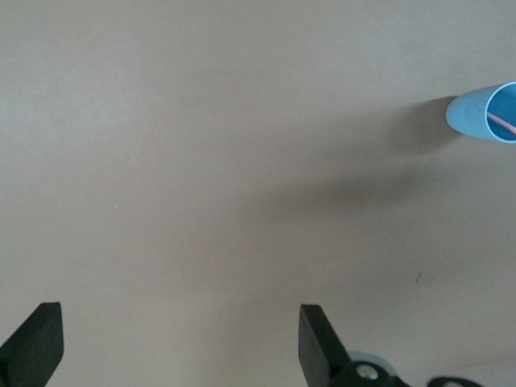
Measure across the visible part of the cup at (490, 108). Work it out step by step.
Real size ≈ 6.8 cm
Endpoints: (490, 86), (490, 139)
Size in the image = 139 - 86 = 53 px
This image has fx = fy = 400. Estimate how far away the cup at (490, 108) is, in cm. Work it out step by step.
Depth = focal length × real size / size in the image = 400 × 6.8 / 53 = 51.3 cm
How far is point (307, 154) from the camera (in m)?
0.610
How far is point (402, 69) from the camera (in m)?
0.594
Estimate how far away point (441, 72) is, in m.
0.595
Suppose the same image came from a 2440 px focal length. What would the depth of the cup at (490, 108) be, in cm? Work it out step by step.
Depth = focal length × real size / size in the image = 2440 × 6.8 / 53 = 313.1 cm
